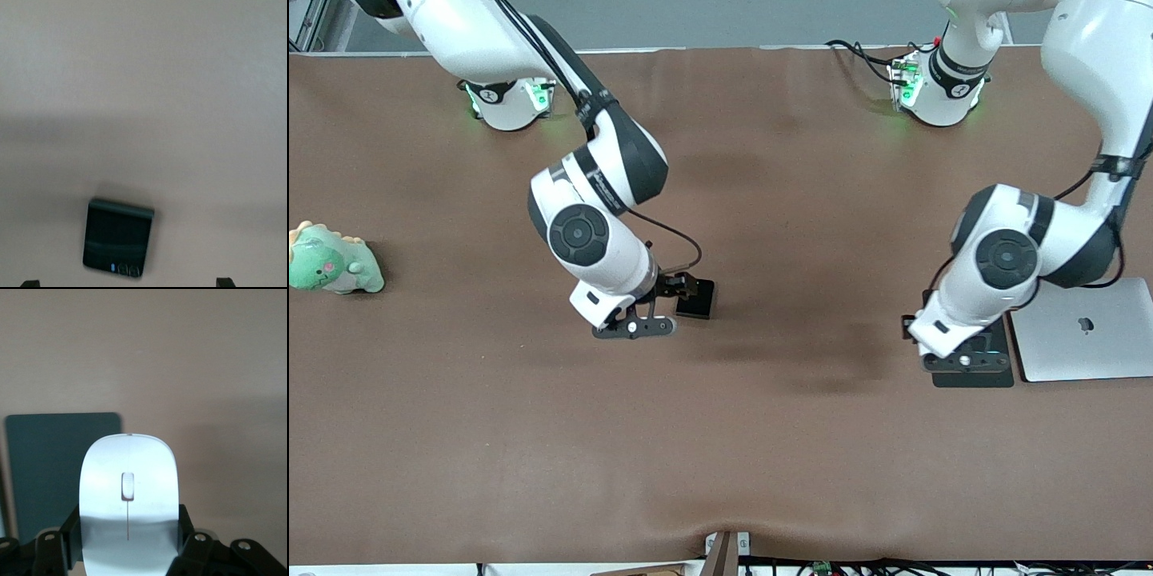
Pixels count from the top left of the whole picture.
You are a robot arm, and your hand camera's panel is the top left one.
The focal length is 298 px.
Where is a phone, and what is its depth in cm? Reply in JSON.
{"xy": [117, 237], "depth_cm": 32.1}
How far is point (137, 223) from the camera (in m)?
0.313
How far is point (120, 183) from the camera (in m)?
0.323
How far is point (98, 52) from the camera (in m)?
0.293
